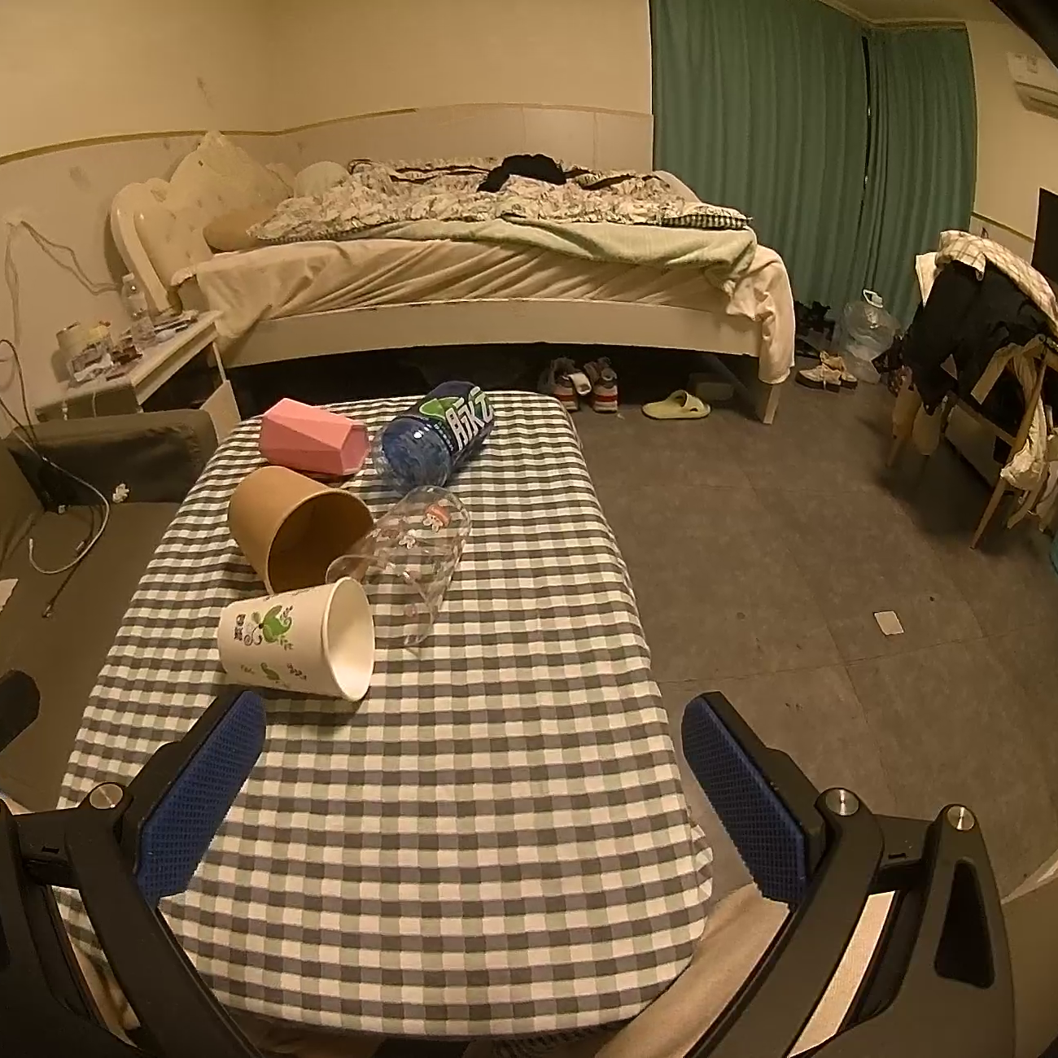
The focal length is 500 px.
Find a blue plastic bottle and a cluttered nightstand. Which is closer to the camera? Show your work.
Blue plastic bottle: at (437, 435), depth ≈ 40.2 cm
Cluttered nightstand: at (166, 380), depth ≈ 104.4 cm
Depths: 40.2 < 104.4
Closer to the camera: blue plastic bottle
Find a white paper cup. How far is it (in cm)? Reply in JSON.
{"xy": [306, 640], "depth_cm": 25.0}
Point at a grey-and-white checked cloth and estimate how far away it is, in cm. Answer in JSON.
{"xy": [474, 850], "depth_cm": 22.1}
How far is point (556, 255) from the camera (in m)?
1.212
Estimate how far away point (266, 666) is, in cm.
25.9
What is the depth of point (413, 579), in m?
0.349
